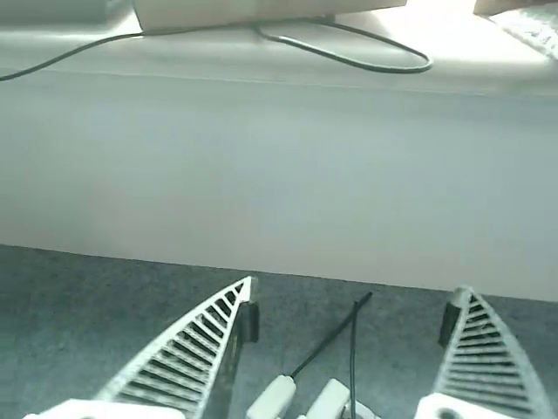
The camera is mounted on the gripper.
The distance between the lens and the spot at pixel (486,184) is 0.336 m.
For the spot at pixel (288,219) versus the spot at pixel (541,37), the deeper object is the spot at pixel (288,219).
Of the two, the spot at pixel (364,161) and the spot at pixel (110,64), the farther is the spot at pixel (364,161).
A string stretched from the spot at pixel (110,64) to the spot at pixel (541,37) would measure 0.280 m.
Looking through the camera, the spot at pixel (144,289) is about 0.437 m away.
